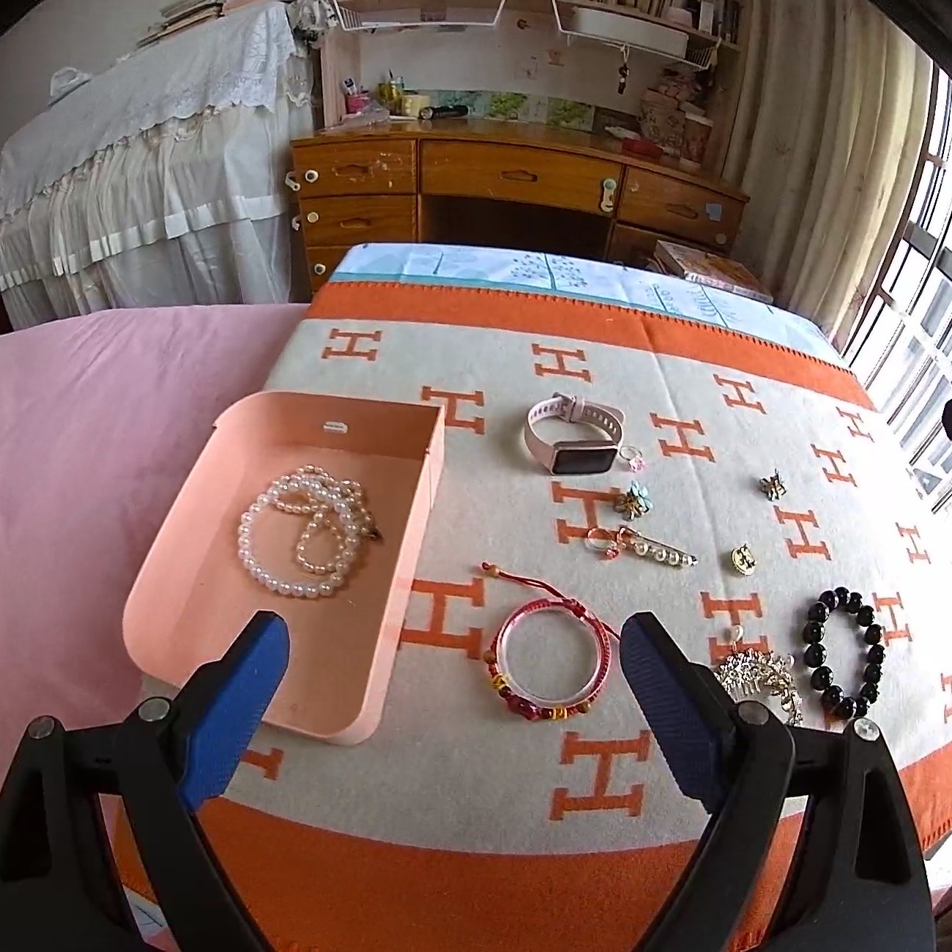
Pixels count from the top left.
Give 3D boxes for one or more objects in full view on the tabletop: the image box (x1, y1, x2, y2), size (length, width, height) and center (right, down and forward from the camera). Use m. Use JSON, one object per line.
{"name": "pink smartwatch", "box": [524, 393, 625, 475], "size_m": [0.065, 0.061, 0.023], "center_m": [0.065, -0.027, 0.291]}

